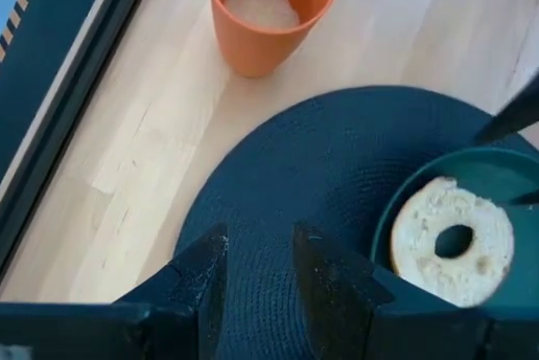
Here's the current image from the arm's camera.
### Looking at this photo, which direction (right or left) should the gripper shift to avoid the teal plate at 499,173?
Left.

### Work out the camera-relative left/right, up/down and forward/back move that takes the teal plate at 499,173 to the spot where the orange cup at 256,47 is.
Left by 21.0cm, up by 8.2cm, back by 6.0cm.

